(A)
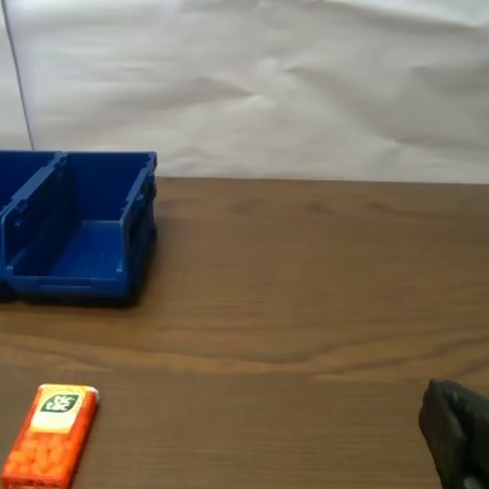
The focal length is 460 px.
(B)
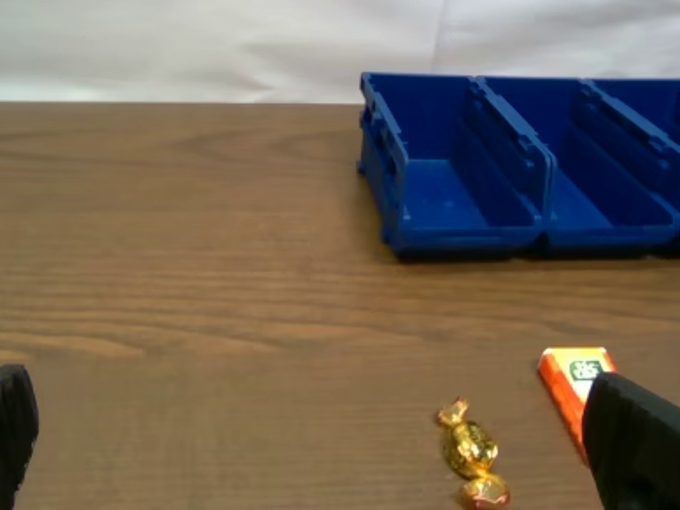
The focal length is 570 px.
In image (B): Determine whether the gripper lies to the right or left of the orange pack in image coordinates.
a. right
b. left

b.

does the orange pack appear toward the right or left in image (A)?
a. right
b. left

b.

